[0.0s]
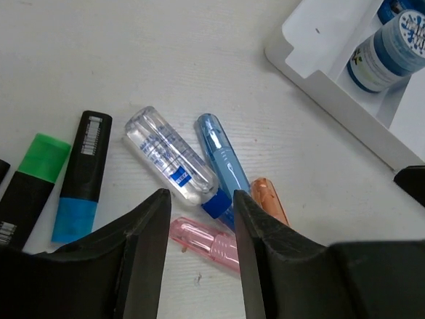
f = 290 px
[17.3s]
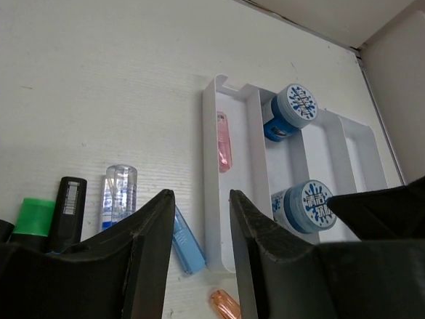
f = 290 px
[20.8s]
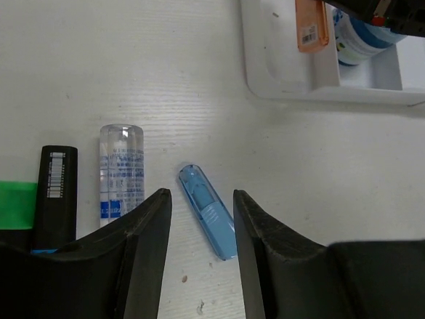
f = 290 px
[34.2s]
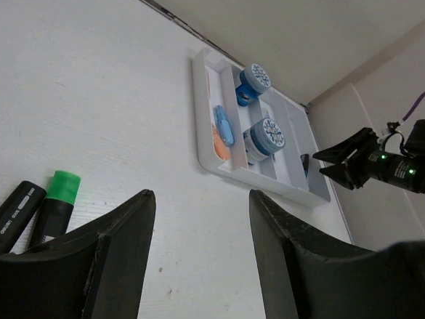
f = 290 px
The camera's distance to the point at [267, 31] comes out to 71 centimetres.
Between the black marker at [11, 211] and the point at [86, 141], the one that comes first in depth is the black marker at [11, 211].
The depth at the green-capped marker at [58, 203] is 27 centimetres.
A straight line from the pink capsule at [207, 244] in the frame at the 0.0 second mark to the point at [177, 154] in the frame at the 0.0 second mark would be 8 centimetres long.
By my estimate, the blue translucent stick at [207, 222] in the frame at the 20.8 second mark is 23 centimetres from the camera.
